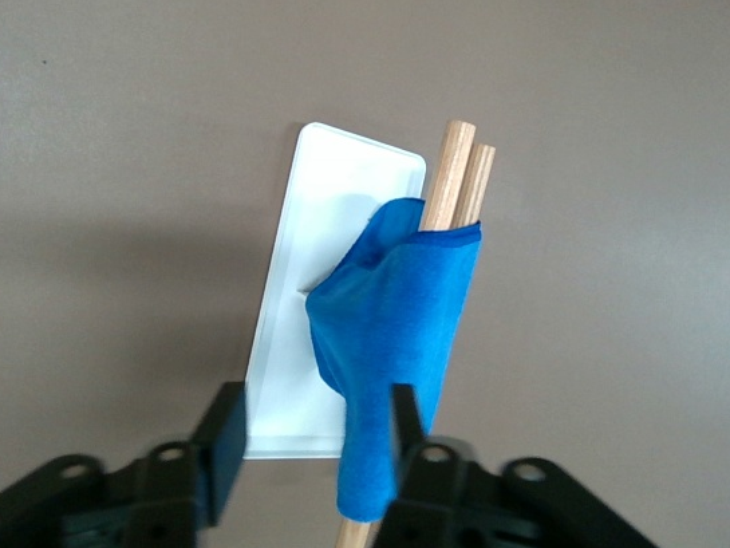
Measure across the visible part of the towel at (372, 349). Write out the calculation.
Physical span ≈ 16.0 cm
Endpoints: (337, 482), (413, 199)
Span in the image = √((413 - 337)² + (482 - 199)²) = 293 px
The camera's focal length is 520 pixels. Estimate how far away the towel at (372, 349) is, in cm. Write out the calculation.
Depth = focal length · physical span / span in the image = 520 · 16.0 / 293 = 28.4 cm
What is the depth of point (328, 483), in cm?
40.8
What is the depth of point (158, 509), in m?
0.093
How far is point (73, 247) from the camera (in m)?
0.310
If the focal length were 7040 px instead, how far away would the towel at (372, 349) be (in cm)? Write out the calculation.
Depth = focal length · physical span / span in the image = 7040 · 16.0 / 293 = 384.4 cm
